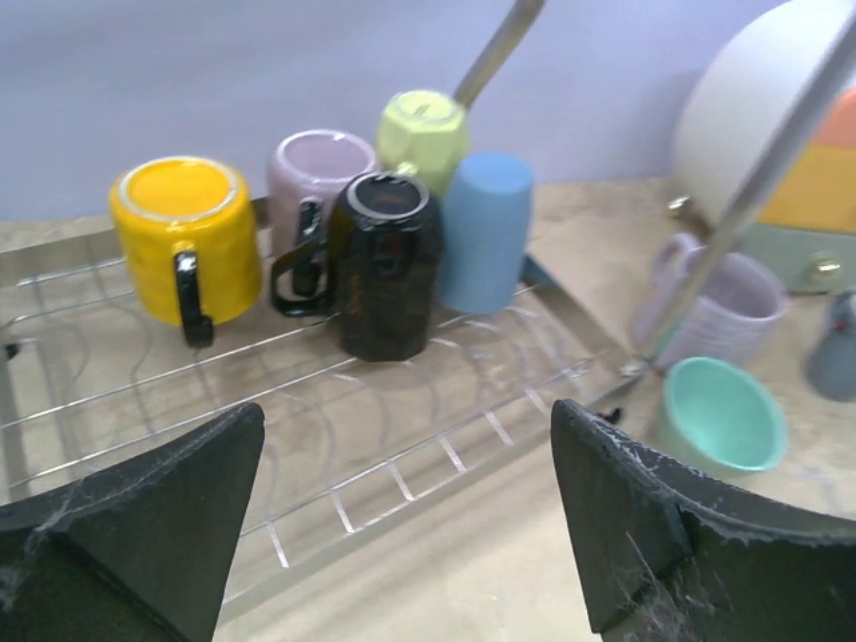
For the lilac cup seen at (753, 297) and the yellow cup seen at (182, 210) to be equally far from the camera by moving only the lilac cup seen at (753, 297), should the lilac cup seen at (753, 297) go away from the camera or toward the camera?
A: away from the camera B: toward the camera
B: toward the camera
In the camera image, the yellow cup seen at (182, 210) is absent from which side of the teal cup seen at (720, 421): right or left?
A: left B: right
B: right
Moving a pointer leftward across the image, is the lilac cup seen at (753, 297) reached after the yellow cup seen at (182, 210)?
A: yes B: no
B: no
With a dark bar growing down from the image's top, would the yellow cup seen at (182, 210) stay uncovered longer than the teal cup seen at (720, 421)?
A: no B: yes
A: no
